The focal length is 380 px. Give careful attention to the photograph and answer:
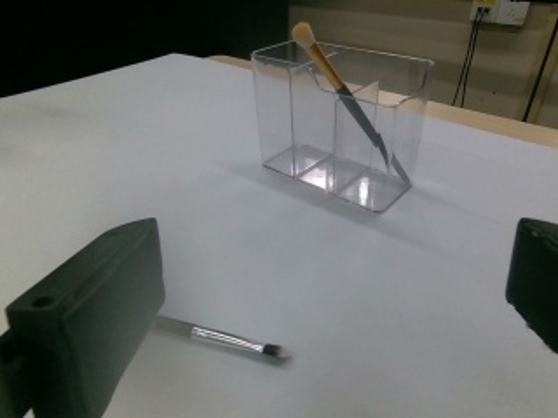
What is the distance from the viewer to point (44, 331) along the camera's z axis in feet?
0.17

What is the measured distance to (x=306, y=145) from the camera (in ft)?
0.97

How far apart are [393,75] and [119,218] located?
9.21 inches

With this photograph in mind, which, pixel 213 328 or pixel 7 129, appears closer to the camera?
pixel 213 328

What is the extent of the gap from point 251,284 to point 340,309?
0.06 m

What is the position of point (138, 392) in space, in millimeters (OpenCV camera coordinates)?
(-66, 87, 182)

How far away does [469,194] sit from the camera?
29.5 cm

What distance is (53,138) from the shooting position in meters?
0.42

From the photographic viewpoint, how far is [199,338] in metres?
0.20

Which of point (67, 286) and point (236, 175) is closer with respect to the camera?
point (67, 286)

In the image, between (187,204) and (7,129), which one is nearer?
(187,204)

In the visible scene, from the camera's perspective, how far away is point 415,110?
25.7 centimetres

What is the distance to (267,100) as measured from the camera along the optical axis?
0.30 meters

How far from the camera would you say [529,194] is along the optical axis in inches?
11.42

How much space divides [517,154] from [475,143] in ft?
0.13

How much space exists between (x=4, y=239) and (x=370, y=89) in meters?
0.29

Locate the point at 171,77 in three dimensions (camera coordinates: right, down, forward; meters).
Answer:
(-0.161, -0.200, 0.583)
